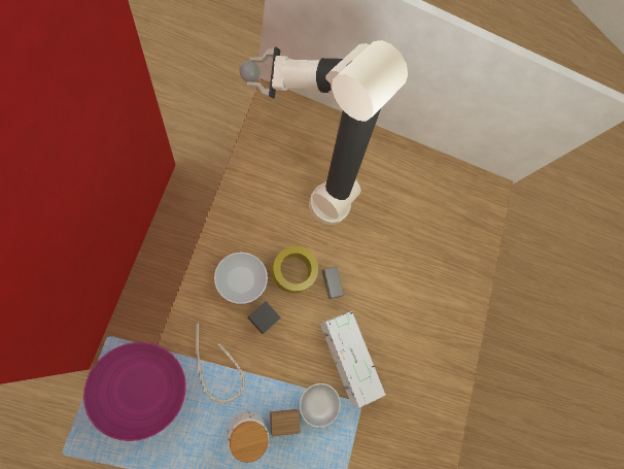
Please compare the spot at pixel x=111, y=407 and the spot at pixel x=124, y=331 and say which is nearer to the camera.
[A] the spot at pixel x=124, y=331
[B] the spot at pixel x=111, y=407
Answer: B
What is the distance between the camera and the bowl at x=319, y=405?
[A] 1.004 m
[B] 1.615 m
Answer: A
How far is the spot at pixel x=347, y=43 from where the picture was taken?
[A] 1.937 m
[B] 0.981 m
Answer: B
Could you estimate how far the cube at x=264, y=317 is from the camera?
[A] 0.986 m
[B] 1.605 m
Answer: A
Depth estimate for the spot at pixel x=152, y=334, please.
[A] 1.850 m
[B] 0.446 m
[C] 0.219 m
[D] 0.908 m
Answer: A
